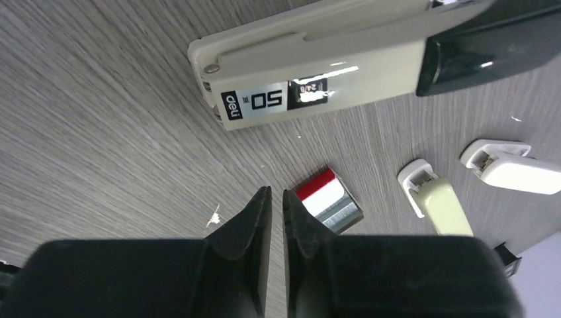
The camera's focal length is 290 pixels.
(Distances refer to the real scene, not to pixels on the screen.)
Say how far the point at x=447, y=48 is from the point at x=124, y=123.
My estimate is 13.9 cm.

How far away does the point at x=117, y=41 sit from the point where this was shot?
Roughly 11.0 cm from the viewpoint.

What's the as-the-crow-flies distance from the point at x=217, y=273 to the point at x=71, y=103?
The distance is about 11.8 cm.

Tell me if the point at x=174, y=22 is beyond 30 cm from the camera. Answer yes or no.
No.

